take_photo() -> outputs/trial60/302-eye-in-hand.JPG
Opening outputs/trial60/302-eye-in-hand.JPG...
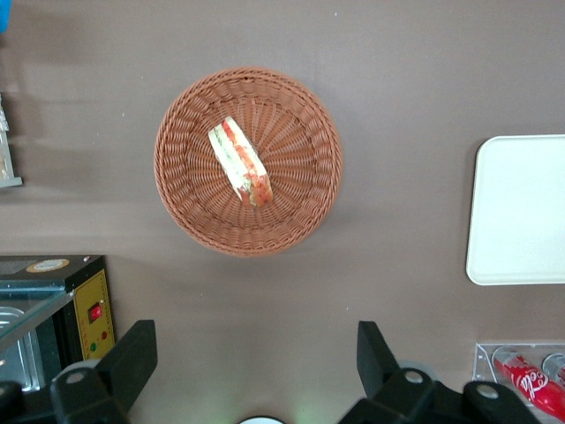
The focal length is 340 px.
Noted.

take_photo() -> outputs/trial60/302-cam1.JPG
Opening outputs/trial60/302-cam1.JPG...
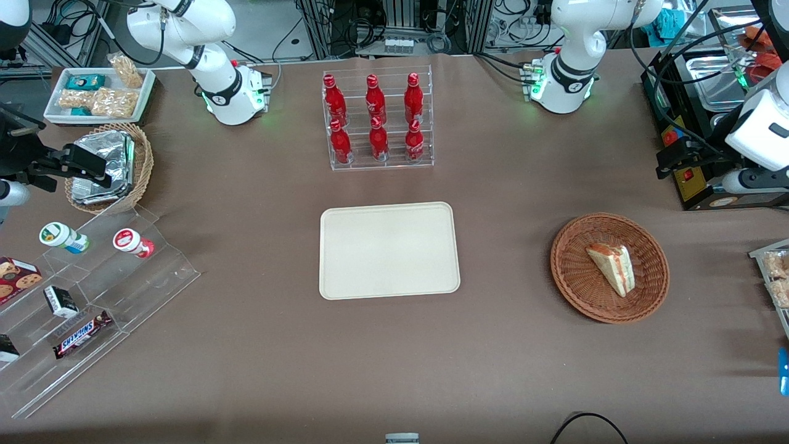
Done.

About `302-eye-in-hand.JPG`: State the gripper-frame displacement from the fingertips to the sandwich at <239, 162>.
Left by 0.050 metres, up by 0.073 metres, forward by 0.336 metres.
